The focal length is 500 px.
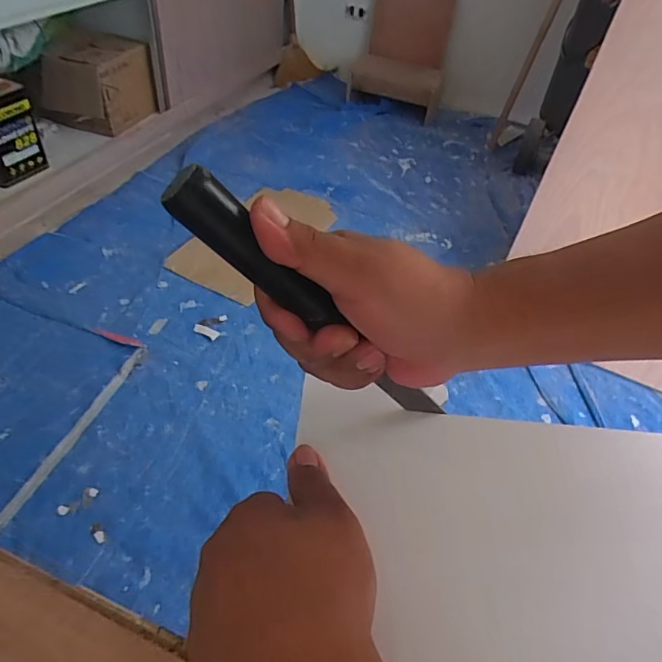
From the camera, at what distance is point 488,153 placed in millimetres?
1950

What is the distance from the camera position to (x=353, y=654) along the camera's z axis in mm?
182

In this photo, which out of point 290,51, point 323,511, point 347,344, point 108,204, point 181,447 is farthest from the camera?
point 290,51

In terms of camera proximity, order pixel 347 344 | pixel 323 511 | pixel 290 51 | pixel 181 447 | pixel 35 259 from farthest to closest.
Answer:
pixel 290 51 → pixel 35 259 → pixel 181 447 → pixel 347 344 → pixel 323 511

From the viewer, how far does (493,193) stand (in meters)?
1.787

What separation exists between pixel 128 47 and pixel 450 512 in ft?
6.280

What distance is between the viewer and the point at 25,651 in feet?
0.787

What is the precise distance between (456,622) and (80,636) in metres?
0.195

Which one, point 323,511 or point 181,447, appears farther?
point 181,447

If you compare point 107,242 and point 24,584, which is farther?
point 107,242

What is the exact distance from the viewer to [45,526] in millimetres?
884

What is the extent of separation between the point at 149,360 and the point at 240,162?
35.52 inches

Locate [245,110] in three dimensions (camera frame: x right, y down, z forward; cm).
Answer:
(-37.0, -95.5, 217.3)

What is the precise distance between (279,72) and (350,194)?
101.7 centimetres

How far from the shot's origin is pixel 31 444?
99.0cm

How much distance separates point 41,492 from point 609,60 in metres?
1.473

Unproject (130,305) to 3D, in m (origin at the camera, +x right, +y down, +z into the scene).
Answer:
(-0.512, -0.064, 1.284)

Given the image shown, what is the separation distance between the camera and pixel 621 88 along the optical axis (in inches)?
44.60

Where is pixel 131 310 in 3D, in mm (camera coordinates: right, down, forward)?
(-506, -52, 1274)

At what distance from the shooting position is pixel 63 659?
0.785 feet

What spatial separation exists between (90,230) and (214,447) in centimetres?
88.1

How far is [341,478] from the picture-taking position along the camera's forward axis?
0.308m
